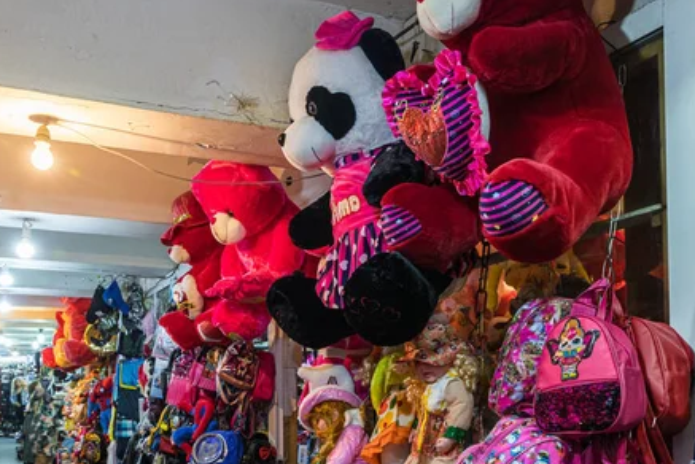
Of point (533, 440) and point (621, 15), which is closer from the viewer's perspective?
point (533, 440)

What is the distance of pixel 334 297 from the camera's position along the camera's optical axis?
201 centimetres

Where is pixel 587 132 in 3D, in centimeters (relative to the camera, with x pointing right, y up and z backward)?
(44, 18, -141)

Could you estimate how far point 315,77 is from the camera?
2.06m

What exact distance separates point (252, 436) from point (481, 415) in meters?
1.92

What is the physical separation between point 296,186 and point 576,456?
2.01m

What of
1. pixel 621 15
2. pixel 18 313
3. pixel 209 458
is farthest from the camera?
pixel 18 313

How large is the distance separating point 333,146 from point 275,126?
0.45 meters

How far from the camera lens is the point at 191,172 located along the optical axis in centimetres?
392

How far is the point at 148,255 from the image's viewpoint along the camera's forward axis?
208 inches

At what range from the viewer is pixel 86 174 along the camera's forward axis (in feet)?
12.6

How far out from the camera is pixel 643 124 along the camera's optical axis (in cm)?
164

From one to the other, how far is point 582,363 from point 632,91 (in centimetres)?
71

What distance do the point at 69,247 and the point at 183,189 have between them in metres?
1.35

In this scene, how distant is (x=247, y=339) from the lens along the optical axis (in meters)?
3.15

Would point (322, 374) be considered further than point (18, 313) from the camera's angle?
No

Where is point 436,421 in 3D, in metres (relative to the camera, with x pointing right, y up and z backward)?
(0.21, -0.44, -1.77)

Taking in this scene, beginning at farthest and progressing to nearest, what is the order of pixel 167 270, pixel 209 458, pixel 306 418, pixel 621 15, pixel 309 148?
pixel 167 270, pixel 209 458, pixel 306 418, pixel 309 148, pixel 621 15

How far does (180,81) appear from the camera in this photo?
91.2 inches

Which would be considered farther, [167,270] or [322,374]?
[167,270]

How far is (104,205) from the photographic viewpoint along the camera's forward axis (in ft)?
12.6

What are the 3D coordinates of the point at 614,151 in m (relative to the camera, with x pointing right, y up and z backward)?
(0.48, 0.14, -1.39)

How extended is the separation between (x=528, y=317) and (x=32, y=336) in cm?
1669
